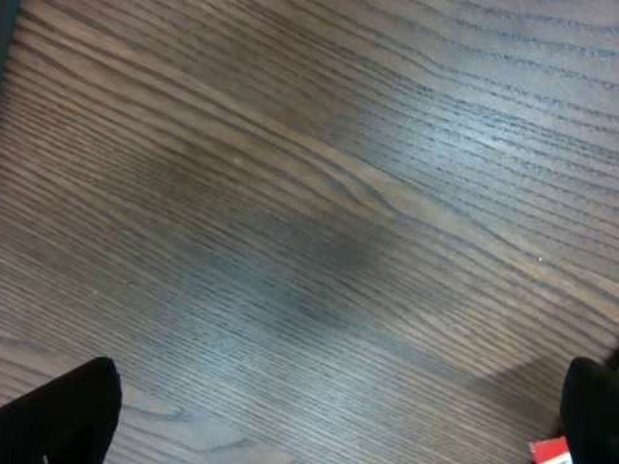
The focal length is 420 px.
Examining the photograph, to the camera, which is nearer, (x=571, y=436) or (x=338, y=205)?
(x=571, y=436)

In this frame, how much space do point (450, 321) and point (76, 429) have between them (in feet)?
0.545

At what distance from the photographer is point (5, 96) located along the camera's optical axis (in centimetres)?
19.6

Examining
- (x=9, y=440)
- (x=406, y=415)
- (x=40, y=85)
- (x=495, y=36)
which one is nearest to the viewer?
(x=9, y=440)

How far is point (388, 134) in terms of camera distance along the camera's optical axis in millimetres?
184

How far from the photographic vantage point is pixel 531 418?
212mm

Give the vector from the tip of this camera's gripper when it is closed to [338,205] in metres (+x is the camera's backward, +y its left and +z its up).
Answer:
(-0.099, -0.009, 0.046)

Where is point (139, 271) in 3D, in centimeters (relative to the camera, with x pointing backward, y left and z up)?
(-21.1, 8.3, -1.9)

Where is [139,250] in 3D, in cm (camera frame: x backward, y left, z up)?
(-20.8, 8.2, -0.9)

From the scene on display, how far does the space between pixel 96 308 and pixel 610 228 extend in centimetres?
25.4

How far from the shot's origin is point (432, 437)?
8.67 inches

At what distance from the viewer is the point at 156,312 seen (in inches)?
8.51

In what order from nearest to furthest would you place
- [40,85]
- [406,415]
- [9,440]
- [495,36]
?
[9,440]
[495,36]
[40,85]
[406,415]

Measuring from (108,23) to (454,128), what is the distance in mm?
156

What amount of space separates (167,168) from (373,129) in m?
0.096

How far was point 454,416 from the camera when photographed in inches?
8.50

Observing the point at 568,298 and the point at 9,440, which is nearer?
the point at 9,440

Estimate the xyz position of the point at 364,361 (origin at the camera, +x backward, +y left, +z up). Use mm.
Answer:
(-212, -28, -66)

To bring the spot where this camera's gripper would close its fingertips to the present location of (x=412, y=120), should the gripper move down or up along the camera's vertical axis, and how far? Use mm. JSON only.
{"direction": "up", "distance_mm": 83}

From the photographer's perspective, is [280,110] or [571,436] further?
[280,110]

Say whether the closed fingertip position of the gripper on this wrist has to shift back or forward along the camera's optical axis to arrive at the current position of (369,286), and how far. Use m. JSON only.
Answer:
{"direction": "forward", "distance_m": 0.107}

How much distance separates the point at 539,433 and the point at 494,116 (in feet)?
0.549

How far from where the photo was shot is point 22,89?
0.194 meters

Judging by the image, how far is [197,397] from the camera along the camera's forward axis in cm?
22.7

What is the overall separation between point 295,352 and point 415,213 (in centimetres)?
9.3

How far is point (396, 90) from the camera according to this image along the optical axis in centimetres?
17.9

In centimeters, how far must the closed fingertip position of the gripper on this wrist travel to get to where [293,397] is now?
13.8
